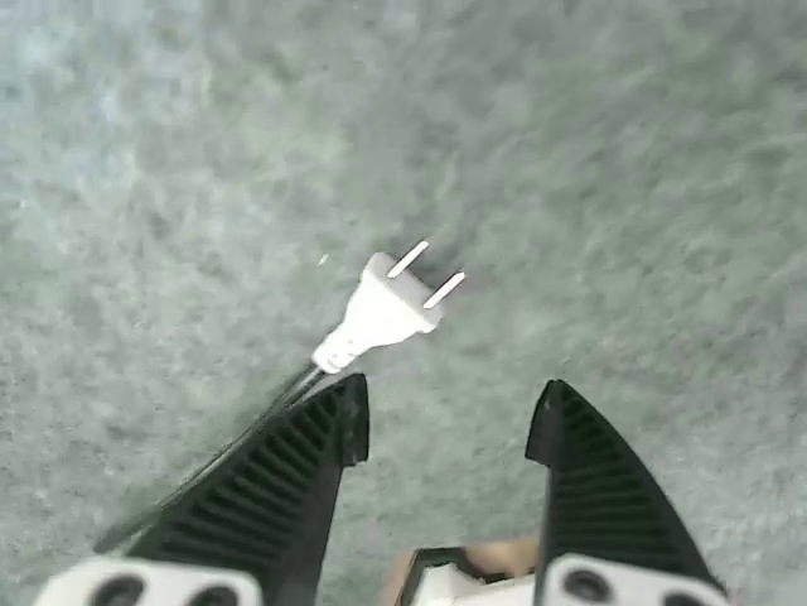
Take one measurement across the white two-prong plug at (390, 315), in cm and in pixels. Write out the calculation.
Actual size ≈ 2.1 cm
Edge pixels: (353, 293), (419, 332)
Size in the image = √((419 - 353)² + (332 - 293)²) = 77 px
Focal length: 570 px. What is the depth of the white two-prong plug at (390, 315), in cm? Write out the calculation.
Depth = focal length × actual size / size in the image = 570 × 2.1 / 77 = 15.5 cm
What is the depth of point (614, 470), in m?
0.099
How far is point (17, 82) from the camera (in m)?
0.136
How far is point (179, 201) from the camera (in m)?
0.149
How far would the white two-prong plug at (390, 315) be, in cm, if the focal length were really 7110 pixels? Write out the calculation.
Depth = focal length × actual size / size in the image = 7110 × 2.1 / 77 = 193.9 cm
